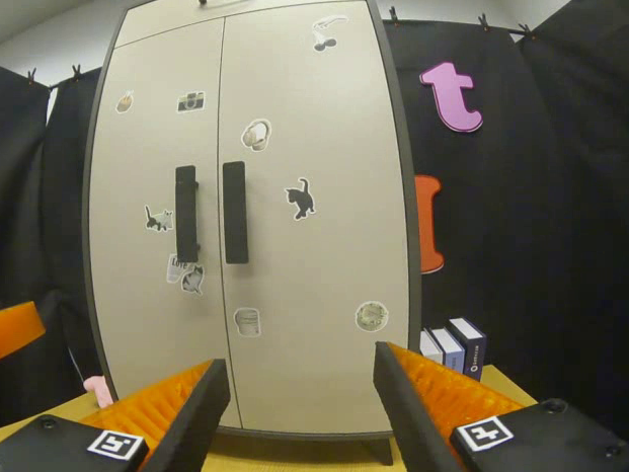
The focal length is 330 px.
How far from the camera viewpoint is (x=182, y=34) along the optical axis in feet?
1.505

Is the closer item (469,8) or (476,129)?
(476,129)

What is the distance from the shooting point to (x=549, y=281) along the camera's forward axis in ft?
2.753

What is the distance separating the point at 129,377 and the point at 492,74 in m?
1.392

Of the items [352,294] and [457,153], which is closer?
[352,294]

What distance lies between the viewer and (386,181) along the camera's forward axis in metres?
0.420

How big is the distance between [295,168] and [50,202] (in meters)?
1.132

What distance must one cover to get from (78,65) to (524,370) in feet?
7.583

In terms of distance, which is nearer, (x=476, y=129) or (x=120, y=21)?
(x=120, y=21)

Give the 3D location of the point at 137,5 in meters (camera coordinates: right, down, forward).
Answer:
(-0.399, -0.601, 0.477)

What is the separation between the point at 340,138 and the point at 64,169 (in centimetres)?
113.4

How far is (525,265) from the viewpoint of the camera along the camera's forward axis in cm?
86.0

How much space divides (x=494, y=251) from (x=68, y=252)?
1.473 meters

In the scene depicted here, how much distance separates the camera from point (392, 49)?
920 mm

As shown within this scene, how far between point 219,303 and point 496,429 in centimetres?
42.2

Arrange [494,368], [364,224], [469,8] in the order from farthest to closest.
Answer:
[469,8], [494,368], [364,224]

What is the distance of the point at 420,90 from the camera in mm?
906

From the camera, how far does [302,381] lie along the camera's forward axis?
42.9 centimetres

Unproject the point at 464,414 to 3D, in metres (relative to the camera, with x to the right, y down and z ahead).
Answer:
(0.051, 0.068, 0.084)

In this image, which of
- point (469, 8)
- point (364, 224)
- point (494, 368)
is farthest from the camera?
point (469, 8)

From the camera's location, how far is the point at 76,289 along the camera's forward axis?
0.968m

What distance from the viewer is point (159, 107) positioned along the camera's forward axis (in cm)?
45.6

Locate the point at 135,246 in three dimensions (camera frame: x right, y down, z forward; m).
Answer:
(-0.284, 0.023, 0.459)
